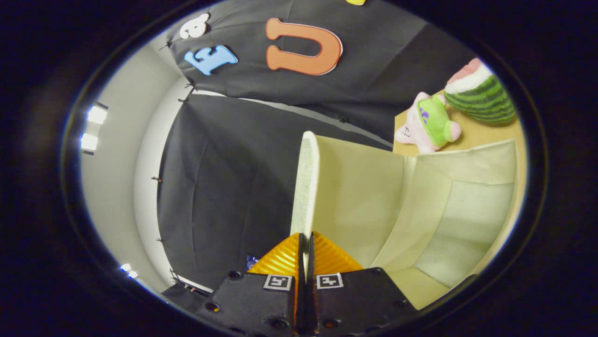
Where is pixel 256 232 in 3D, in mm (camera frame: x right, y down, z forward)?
(-274, 414, 777)

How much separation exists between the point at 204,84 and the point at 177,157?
598 millimetres

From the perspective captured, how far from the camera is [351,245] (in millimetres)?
162

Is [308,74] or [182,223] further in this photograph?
[182,223]

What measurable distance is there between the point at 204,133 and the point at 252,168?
1.385 feet

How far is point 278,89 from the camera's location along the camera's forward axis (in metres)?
0.665

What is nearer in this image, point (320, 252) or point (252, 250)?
point (320, 252)

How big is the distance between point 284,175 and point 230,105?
0.602 meters

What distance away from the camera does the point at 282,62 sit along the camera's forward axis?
473mm

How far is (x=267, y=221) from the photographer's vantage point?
78.2cm

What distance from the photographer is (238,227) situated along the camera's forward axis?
0.770 m

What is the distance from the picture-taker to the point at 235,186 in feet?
2.542

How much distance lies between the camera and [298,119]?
2.582 feet

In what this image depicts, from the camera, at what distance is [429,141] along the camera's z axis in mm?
257

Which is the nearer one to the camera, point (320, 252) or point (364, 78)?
point (320, 252)

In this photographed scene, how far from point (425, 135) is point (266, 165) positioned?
721 millimetres

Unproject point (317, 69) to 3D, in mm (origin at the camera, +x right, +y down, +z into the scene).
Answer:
(58, -460, 467)
